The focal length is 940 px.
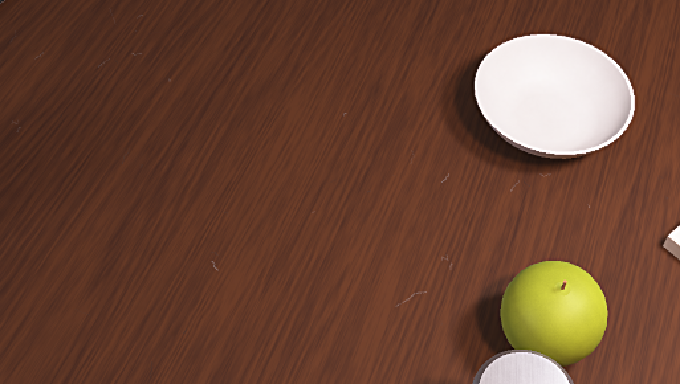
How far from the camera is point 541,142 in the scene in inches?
32.89

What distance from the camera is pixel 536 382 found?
57.2 centimetres

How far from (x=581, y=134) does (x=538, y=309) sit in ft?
0.773

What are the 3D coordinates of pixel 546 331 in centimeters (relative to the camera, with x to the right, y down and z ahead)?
(14.6, 9.9, 66.1)

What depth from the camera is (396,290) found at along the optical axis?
0.751 m

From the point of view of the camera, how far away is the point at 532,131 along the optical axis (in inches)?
33.18

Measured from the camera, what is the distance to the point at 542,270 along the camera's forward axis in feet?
2.236

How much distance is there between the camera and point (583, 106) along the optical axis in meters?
0.860

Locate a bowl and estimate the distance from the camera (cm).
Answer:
(554, 96), 86.8 cm

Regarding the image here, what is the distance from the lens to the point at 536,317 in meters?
0.663

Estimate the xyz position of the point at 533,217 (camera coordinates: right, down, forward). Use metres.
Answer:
(0.164, 0.022, 0.792)

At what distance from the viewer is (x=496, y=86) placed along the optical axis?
0.859m
